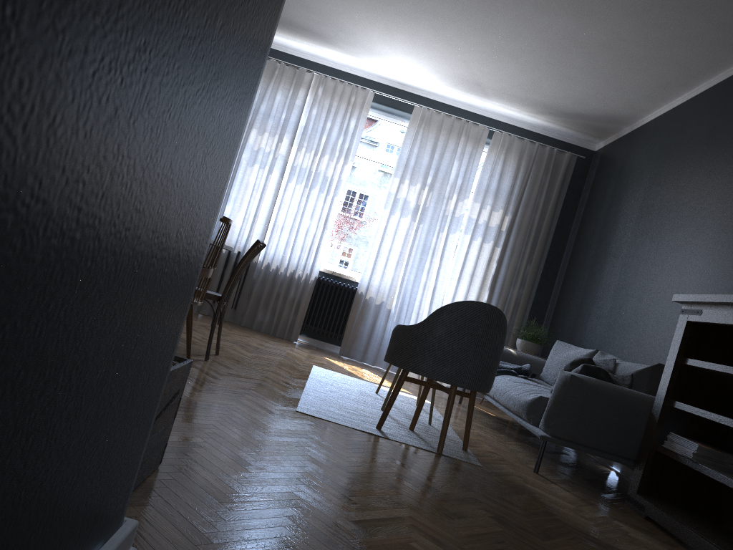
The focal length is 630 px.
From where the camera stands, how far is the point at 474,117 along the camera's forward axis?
22.8 ft

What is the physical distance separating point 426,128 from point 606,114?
5.81 ft

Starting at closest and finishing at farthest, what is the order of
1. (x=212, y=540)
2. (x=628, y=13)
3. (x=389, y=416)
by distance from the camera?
(x=212, y=540) → (x=389, y=416) → (x=628, y=13)

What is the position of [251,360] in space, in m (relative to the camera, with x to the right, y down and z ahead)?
(-0.81, 0.53, 4.48)

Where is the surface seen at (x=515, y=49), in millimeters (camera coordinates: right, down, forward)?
(1239, -1960, 5271)

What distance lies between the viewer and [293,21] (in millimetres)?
6114

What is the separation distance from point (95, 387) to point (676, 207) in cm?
480

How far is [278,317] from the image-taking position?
6.66m

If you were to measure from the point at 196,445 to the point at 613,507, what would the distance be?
7.30 ft

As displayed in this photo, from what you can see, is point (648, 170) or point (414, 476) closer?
point (414, 476)

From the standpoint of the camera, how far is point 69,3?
0.53 m

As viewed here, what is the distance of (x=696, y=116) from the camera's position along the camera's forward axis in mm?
4896

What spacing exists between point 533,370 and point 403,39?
3181 millimetres

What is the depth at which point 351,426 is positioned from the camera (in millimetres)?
3253

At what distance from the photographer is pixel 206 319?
20.7 ft

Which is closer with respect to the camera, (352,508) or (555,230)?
(352,508)

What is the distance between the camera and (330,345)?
6.83 metres

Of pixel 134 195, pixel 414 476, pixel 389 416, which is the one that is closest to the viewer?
pixel 134 195

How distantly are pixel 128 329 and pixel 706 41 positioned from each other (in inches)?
182

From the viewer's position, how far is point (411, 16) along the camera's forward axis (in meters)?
5.26

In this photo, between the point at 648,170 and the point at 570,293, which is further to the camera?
the point at 570,293

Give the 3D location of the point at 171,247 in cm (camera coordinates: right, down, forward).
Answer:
(-32, -6, 103)

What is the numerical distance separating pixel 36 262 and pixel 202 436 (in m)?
1.81
